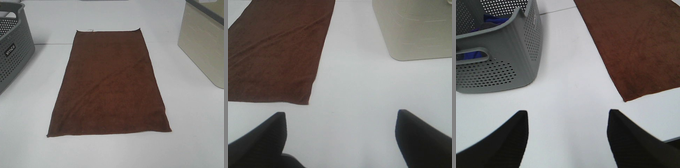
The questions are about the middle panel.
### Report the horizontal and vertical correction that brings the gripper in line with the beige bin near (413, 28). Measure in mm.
right: 159, then up: 38

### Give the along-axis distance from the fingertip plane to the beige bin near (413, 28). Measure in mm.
276

